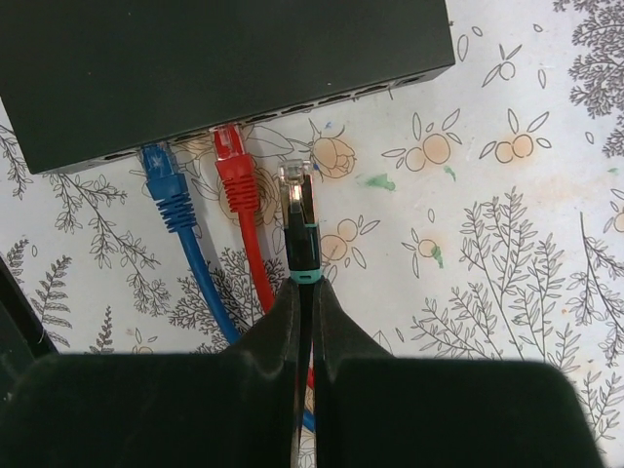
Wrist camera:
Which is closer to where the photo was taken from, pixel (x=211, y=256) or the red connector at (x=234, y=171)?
It looks like the red connector at (x=234, y=171) is nearer.
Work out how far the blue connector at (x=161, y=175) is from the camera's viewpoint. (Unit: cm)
The depth is 14.8 cm.
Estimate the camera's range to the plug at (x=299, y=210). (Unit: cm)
Estimated at 12.9 cm.
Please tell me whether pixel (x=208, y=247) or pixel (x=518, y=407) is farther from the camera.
It would be pixel (x=208, y=247).
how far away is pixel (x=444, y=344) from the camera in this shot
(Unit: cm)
The depth is 17.9 cm.
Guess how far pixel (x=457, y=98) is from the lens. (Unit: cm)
15.8 cm or so.
